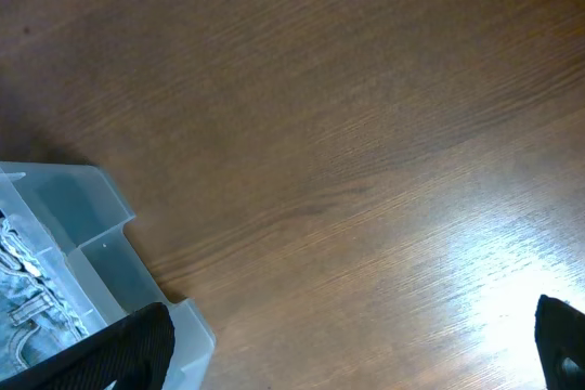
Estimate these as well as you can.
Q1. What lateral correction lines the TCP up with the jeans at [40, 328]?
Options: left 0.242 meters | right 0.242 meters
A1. left 0.242 meters

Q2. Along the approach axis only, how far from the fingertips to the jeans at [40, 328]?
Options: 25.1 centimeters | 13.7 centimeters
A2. 13.7 centimeters

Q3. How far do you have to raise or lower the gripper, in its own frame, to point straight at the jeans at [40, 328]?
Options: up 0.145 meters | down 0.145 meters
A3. down 0.145 meters

